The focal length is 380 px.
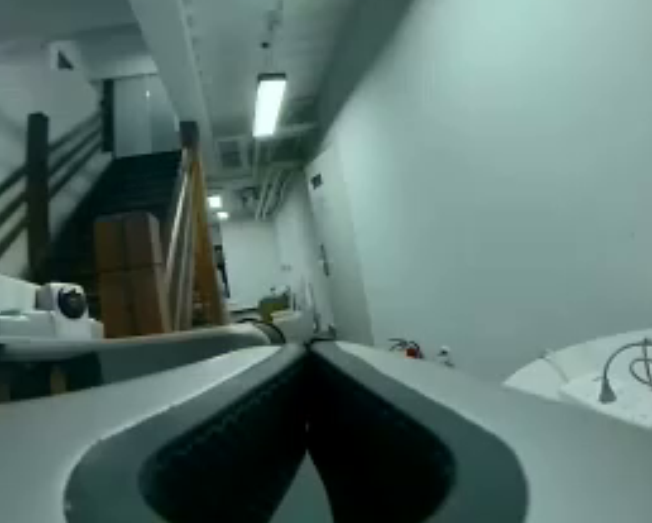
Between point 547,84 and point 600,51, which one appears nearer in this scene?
point 600,51

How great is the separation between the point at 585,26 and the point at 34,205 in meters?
3.18

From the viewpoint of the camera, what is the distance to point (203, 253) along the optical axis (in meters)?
2.64

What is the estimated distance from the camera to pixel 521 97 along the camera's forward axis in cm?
106.1

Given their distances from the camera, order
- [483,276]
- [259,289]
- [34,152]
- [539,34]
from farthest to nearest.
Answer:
[259,289] > [34,152] > [483,276] > [539,34]

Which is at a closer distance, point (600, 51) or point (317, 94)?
point (600, 51)

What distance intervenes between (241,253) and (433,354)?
273.7 cm

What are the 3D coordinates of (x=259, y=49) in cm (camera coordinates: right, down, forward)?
(-44.1, -135.1, 217.5)

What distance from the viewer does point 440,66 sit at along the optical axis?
1393mm

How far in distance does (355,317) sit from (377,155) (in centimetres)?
144.7

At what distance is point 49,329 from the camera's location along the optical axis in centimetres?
16.0

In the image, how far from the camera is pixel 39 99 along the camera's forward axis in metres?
2.46

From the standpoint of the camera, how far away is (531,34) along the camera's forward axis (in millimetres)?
926

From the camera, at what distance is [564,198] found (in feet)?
3.38

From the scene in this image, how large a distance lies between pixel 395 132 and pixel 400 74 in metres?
0.31

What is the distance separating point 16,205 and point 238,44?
1864 mm

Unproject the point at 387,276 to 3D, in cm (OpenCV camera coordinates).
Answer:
(38.1, 10.0, 240.8)

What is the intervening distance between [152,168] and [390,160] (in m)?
2.59

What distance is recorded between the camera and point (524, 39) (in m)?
0.96

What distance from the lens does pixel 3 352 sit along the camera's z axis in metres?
0.12

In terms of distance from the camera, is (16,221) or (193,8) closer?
(193,8)

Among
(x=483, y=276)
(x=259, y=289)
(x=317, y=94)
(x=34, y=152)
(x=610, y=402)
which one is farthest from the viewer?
(x=259, y=289)

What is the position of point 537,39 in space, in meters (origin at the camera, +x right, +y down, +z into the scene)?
(0.647, -0.623, 0.921)
